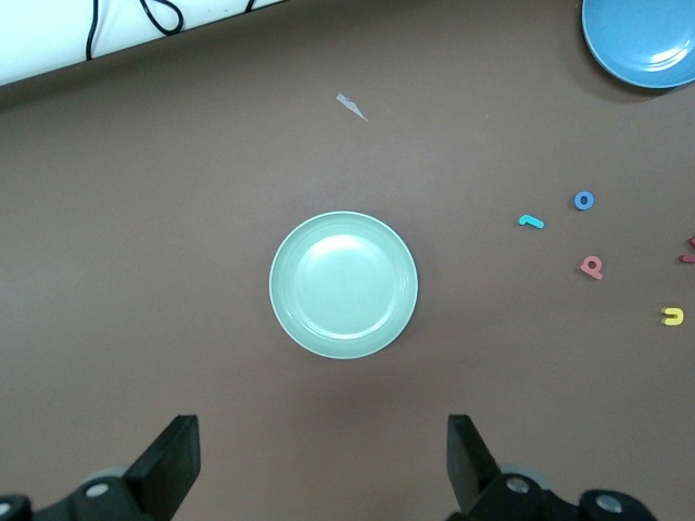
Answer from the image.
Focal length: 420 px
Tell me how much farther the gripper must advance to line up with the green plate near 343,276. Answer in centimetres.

Looks like 41.4 centimetres.

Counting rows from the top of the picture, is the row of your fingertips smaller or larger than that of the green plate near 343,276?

The row number is larger for the fingertips.

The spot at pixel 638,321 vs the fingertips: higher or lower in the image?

The spot at pixel 638,321 is higher in the image.

